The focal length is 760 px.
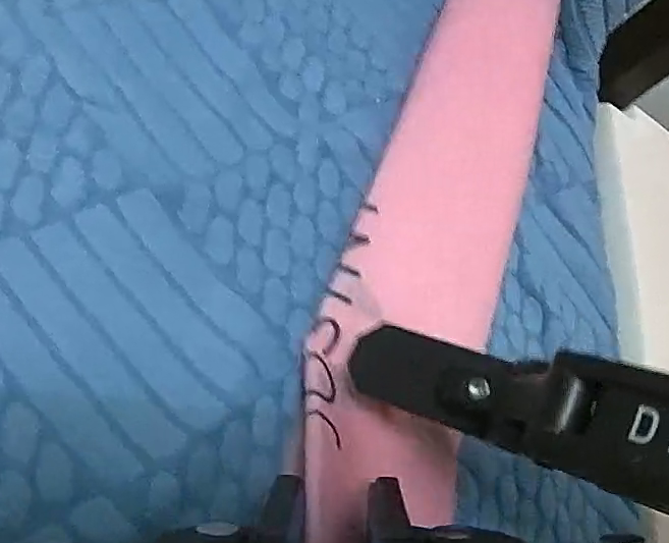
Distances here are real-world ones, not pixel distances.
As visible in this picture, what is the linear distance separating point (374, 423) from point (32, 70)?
14.1 centimetres

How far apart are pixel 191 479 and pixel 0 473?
0.159 ft

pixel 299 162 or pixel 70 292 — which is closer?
pixel 70 292

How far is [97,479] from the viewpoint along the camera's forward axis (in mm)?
172

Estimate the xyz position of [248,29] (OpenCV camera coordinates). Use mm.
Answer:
(-30, -87, 265)

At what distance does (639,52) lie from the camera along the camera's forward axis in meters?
0.403

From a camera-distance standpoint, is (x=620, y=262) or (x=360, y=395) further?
(x=620, y=262)

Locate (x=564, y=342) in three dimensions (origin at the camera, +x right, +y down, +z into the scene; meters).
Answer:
(0.089, 0.027, 0.288)

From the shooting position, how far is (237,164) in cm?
23.8

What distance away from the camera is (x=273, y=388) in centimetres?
21.0

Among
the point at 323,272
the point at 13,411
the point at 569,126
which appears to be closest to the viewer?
the point at 13,411

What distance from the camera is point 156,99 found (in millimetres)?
230

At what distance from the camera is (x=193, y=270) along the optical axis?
0.694 feet

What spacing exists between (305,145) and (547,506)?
0.489ft

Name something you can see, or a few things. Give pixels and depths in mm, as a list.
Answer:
- white ledge [643, 248]: 375 mm
- long pink cloth strip [465, 167]: 261 mm

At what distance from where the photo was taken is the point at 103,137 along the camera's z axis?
0.215m

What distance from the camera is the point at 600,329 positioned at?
0.313 m

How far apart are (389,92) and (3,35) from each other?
148mm
